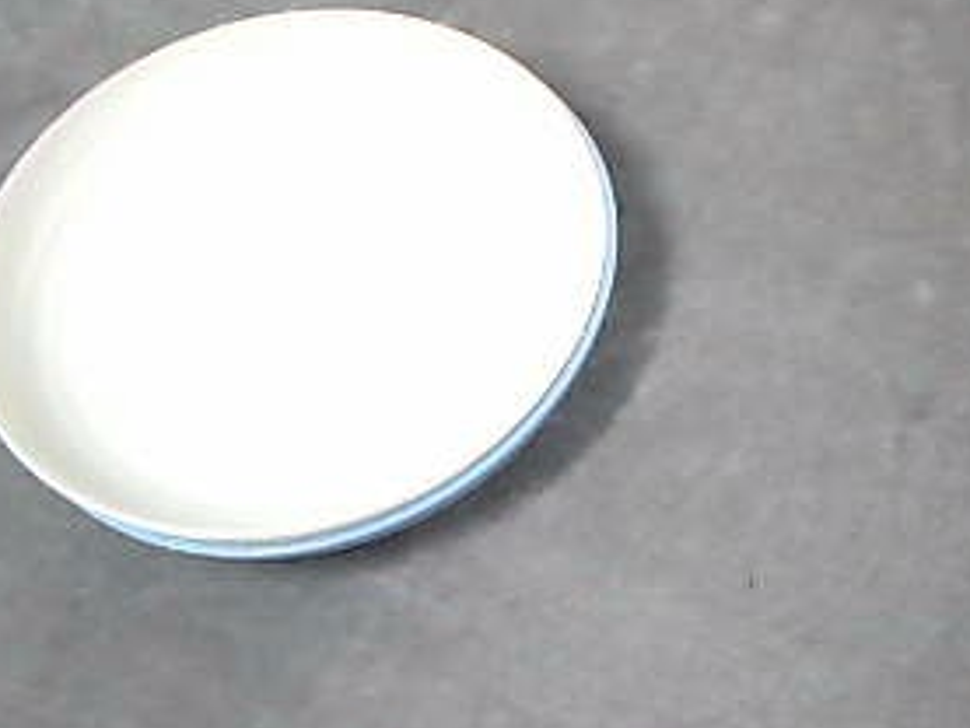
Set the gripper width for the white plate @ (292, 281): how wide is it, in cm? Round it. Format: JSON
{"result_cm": 19}

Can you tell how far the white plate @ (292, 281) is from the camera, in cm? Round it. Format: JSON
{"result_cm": 51}

